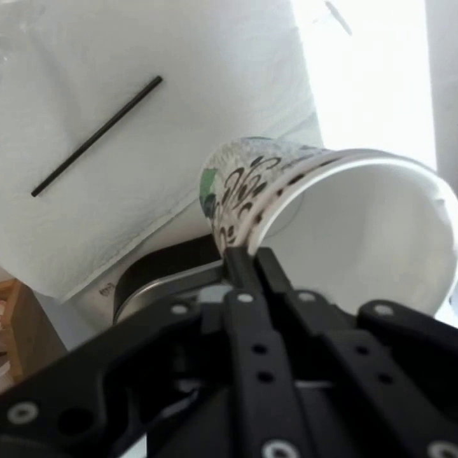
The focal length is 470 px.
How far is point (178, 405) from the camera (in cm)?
11.9
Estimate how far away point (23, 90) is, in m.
0.286
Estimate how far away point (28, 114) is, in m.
0.295
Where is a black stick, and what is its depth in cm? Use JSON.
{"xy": [157, 80], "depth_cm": 28.5}
